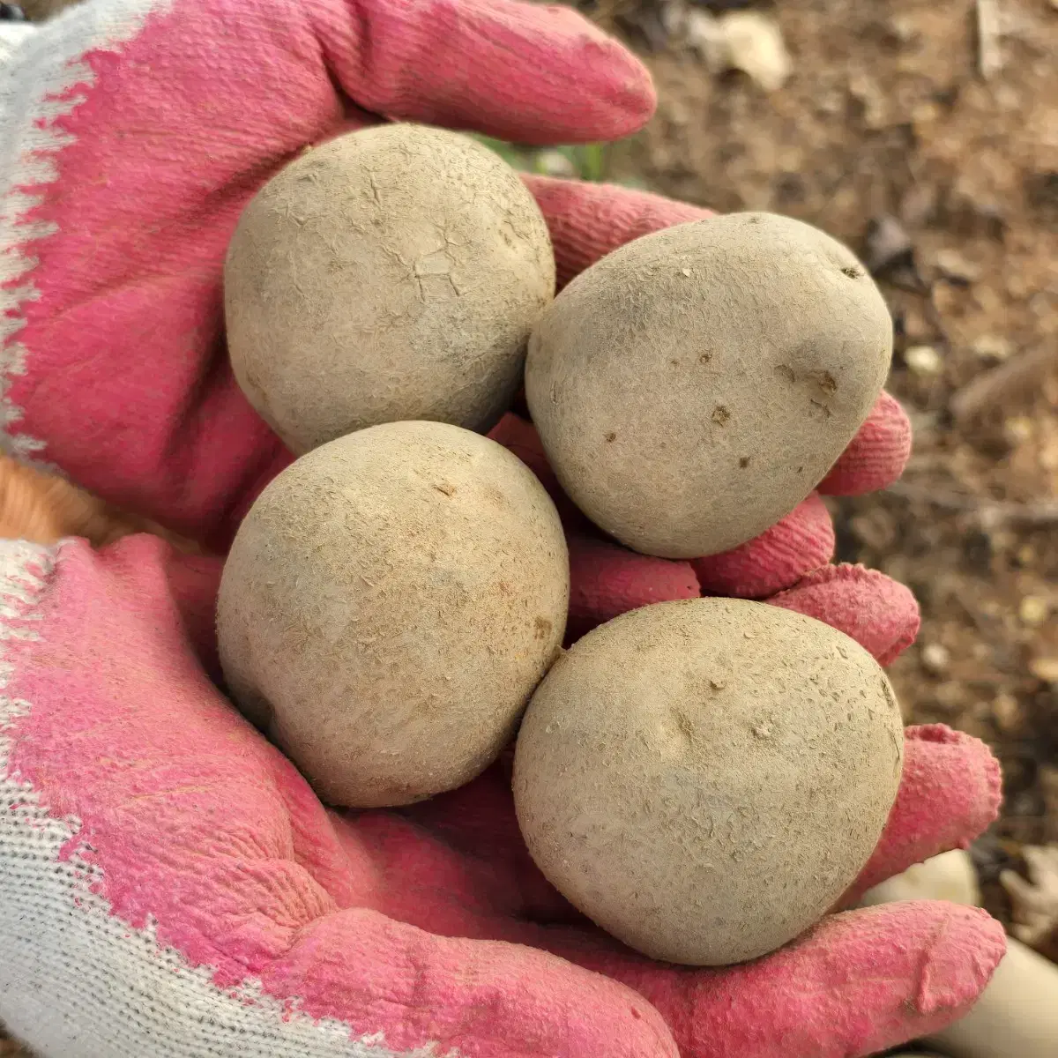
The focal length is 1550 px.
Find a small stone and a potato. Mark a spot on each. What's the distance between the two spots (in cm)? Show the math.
Small stone: pixel (741, 46), depth: about 49.6 cm
Potato: pixel (708, 777), depth: about 24.7 cm
Gap in the image plane: about 19.8 cm
Depth gap = 49.6 - 24.7 = 24.9 cm
Total distance = sqrt(gap in the image plane^2 + depth gap^2) = sqrt(19.8^2 + 24.9^2) = 31.8 cm
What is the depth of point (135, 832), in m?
0.236
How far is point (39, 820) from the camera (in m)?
0.237
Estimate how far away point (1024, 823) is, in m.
0.370
